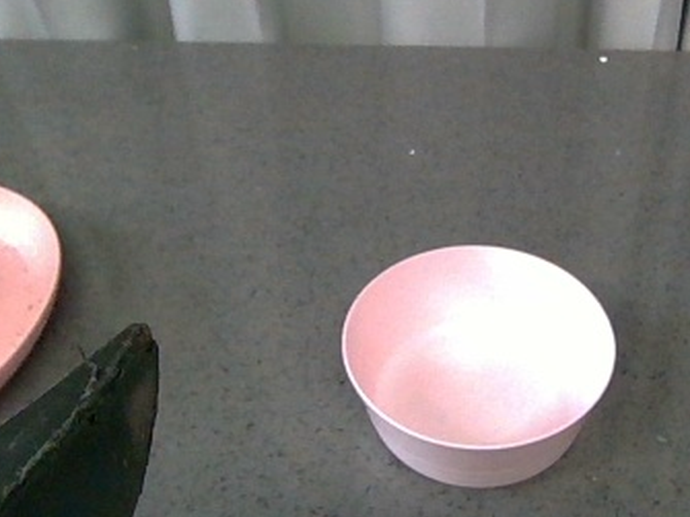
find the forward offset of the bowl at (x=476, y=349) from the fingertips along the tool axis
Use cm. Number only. 24.4
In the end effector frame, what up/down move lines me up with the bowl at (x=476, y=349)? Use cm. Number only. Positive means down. 22.5
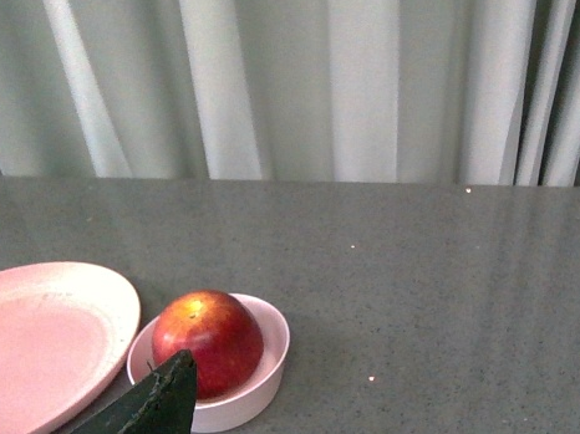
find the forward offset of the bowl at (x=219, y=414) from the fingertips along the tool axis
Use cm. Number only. 16.5
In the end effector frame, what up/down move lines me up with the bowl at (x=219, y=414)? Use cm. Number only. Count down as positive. 19.9
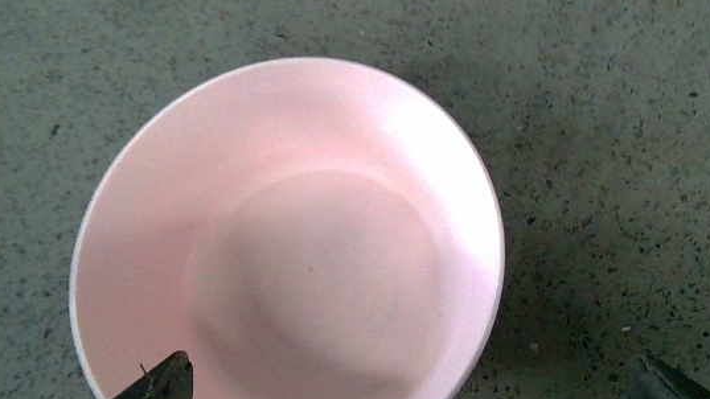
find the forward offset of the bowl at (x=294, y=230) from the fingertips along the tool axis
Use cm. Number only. 9.1
